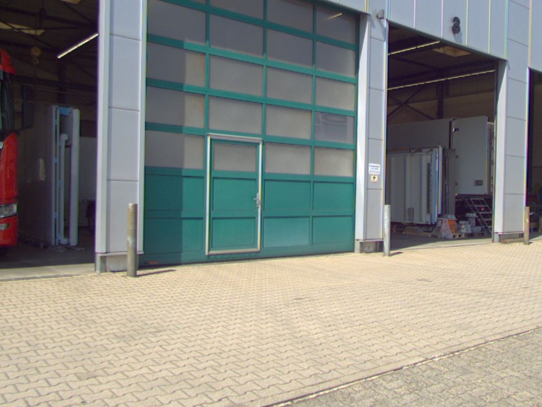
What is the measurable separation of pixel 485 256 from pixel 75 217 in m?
8.36

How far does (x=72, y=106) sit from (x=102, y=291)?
5.30m

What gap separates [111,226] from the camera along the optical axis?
805cm

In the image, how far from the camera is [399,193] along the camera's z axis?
57.7 feet

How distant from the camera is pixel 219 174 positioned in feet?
30.7

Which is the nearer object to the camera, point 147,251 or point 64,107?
point 147,251

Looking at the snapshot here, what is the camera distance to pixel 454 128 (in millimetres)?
18149

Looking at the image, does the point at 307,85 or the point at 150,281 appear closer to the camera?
the point at 150,281

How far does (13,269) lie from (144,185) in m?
2.17

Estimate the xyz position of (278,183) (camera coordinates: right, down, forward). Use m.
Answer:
(0.14, -0.35, 10.11)

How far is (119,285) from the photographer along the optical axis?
7187 millimetres

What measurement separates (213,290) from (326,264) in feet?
9.25

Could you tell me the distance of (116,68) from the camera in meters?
8.03

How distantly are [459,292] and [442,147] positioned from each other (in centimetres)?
1185

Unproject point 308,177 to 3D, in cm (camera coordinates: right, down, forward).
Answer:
(73, -47, 1053)

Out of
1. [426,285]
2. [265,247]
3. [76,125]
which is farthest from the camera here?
[76,125]

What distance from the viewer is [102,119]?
7.88 metres

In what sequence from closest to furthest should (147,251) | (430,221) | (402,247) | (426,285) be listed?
(426,285) → (147,251) → (402,247) → (430,221)

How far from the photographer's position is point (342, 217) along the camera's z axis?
437 inches

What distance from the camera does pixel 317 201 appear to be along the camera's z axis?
10705 millimetres

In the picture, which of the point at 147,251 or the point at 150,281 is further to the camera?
the point at 147,251

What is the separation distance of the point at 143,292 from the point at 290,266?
2.86 meters

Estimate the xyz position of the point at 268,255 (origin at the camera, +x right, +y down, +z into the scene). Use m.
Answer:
(-0.03, 0.91, 9.99)
